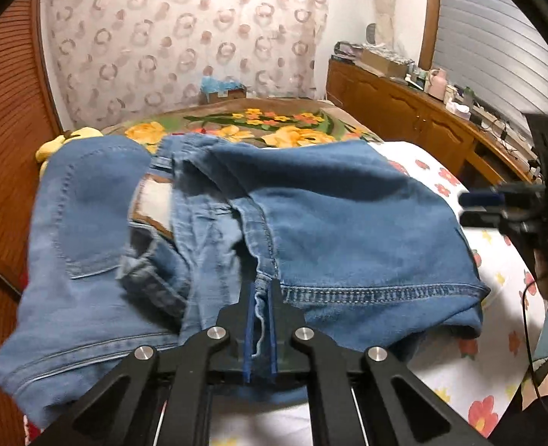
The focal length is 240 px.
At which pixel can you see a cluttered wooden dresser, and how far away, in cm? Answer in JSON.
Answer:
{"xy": [419, 104], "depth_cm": 115.8}

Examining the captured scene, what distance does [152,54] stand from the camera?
124.0cm

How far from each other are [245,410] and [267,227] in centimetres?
12.1

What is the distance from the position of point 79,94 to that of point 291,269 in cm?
209.4

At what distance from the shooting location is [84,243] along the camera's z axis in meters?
0.142

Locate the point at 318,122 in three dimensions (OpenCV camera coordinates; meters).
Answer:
(0.232, -0.512, 1.110)

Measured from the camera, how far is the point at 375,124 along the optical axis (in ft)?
5.219

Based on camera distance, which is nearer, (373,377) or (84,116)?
(373,377)

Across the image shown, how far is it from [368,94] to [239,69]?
103.6 centimetres

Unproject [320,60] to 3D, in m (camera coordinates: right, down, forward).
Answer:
(0.432, -1.447, 1.727)

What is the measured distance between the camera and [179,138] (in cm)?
21.7

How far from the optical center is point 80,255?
0.440 ft

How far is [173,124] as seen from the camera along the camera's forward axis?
38.56 inches

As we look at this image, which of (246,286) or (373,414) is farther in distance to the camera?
(246,286)

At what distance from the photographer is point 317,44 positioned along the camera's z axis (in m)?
1.610

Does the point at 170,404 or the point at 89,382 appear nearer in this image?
the point at 170,404

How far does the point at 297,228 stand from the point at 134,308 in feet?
0.355

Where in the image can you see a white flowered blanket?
(453, 367)

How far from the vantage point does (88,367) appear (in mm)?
80
